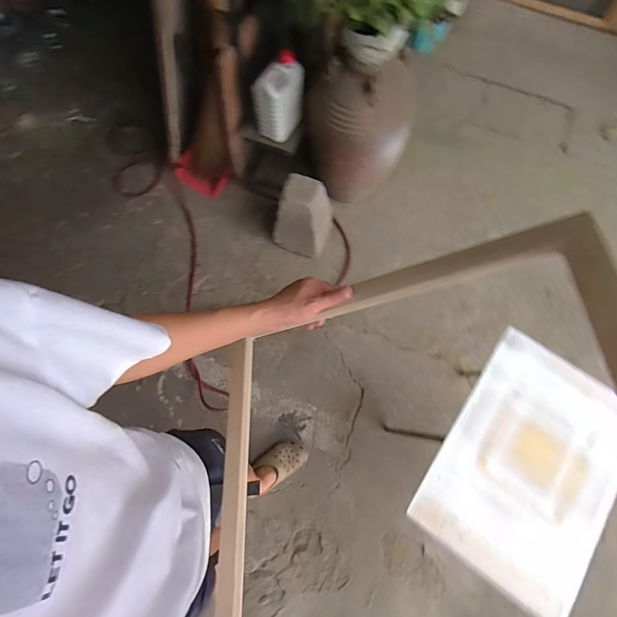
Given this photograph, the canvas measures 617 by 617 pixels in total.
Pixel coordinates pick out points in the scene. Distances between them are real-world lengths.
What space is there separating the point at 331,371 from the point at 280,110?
0.945m

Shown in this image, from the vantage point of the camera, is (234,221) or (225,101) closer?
(225,101)

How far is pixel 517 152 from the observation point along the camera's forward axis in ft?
5.812

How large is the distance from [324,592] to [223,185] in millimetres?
1601

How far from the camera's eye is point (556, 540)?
856 millimetres

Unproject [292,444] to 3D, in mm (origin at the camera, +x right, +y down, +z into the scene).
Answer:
(-57, 487, 1280)

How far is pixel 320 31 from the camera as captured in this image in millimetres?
1090

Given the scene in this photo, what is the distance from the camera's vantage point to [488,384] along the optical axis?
0.946 m

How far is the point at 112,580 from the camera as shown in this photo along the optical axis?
12.53 inches

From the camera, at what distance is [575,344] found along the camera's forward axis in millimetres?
1475

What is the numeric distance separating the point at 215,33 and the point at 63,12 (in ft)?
3.848

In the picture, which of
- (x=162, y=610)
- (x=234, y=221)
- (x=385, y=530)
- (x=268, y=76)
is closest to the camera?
(x=162, y=610)

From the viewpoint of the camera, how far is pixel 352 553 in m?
1.218

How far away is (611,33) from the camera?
1804 millimetres

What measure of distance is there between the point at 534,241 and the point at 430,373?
1.076m

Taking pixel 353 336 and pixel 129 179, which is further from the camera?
pixel 129 179

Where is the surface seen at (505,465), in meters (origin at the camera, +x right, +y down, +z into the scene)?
(0.514, 0.409, 0.939)

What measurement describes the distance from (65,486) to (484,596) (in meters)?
1.418

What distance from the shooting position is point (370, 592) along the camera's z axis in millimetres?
1186

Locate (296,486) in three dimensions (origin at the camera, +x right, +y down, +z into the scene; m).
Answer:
(-0.044, 0.634, 1.273)

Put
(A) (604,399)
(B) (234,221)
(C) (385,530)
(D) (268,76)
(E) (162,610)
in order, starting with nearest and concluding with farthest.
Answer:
(E) (162,610) < (A) (604,399) < (D) (268,76) < (C) (385,530) < (B) (234,221)

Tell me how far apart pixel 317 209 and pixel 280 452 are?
2.969ft

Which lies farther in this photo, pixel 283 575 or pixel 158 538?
pixel 283 575
